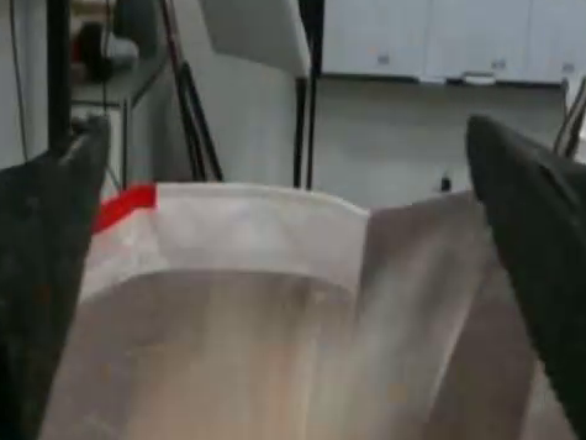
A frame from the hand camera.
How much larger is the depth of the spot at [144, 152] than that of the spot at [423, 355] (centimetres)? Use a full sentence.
The depth of the spot at [144, 152] minus the depth of the spot at [423, 355] comes out to 198 cm.
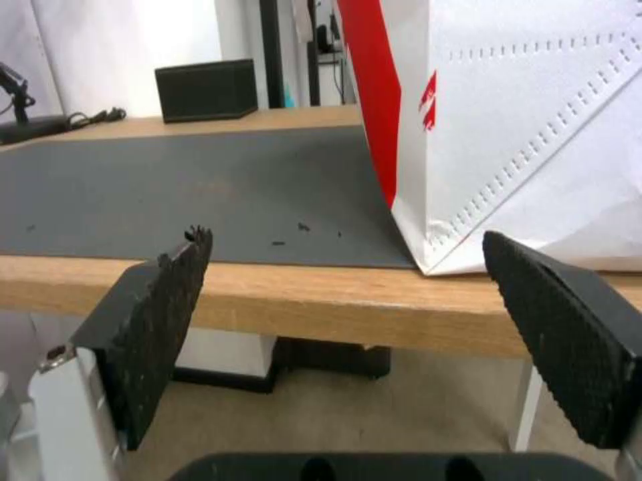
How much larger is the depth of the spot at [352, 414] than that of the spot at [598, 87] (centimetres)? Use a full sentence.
The depth of the spot at [352, 414] minus the depth of the spot at [598, 87] comes out to 92 cm.
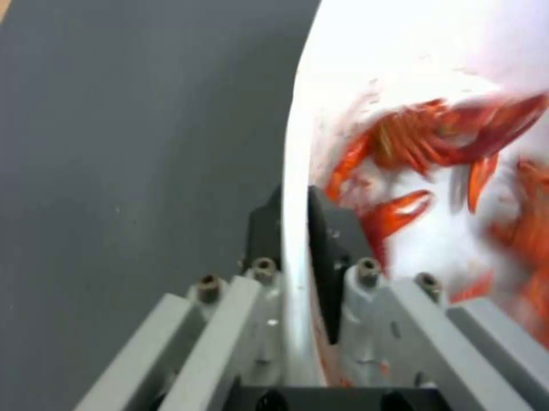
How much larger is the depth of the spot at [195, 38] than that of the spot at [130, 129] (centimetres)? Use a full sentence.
The depth of the spot at [195, 38] minus the depth of the spot at [130, 129] comes out to 3 cm.
